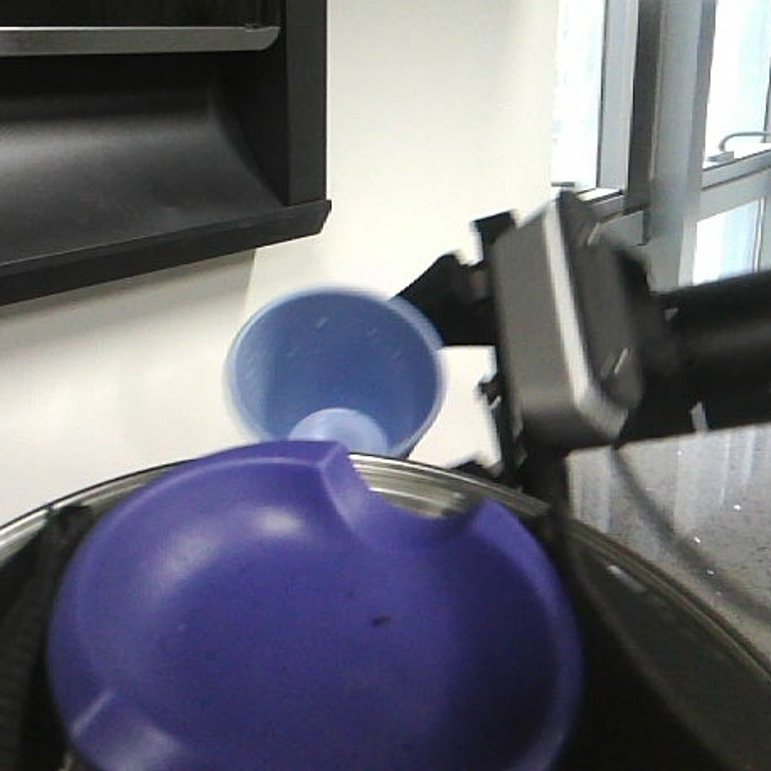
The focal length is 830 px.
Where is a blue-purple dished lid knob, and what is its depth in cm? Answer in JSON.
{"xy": [255, 615], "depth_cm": 8.7}
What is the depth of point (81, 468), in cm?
53.4
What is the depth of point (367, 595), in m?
0.088
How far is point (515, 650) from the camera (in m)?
0.082
